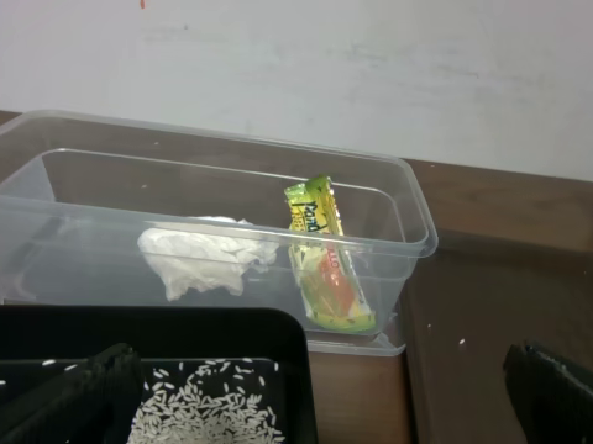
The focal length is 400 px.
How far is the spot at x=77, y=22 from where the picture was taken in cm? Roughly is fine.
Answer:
52
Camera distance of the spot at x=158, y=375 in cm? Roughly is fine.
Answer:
25
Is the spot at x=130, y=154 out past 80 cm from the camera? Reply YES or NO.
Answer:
NO
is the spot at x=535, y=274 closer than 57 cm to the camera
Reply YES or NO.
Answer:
YES
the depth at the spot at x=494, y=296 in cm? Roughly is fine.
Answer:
36
